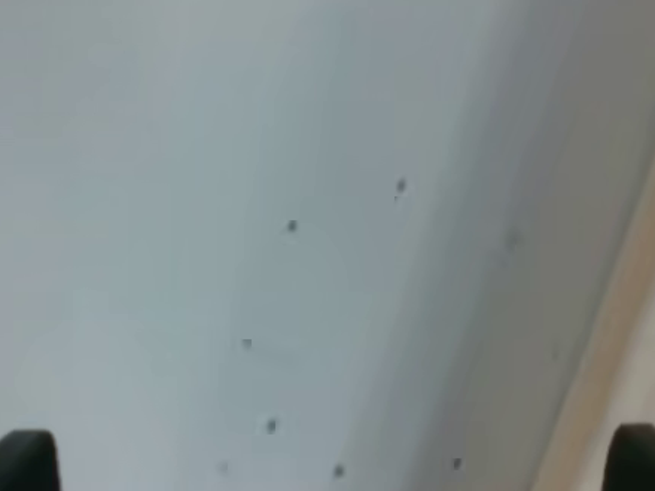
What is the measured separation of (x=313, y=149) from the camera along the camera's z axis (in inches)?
9.07

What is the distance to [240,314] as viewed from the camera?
9.43 inches

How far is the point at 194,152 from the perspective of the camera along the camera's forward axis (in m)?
0.231

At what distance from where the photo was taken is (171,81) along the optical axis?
22.8cm
